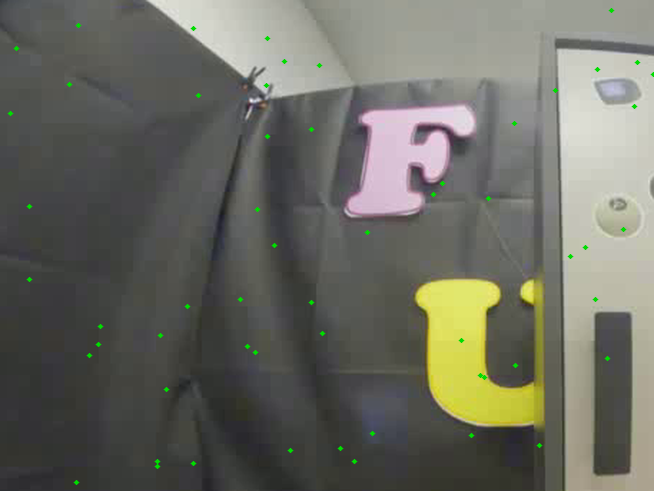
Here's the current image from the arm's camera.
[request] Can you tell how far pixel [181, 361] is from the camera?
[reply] It's roughly 996 mm from the lens.
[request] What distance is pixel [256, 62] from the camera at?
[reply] About 1966 mm.
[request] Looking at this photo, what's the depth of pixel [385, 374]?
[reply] I'd estimate 897 mm.
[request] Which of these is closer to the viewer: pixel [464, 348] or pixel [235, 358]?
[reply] Pixel [464, 348] is closest.
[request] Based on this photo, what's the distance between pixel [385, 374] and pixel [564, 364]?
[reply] It's about 585 mm.
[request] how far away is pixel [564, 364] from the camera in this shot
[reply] It's 347 mm away.
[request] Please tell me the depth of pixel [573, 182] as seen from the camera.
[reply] I'd say 393 mm.
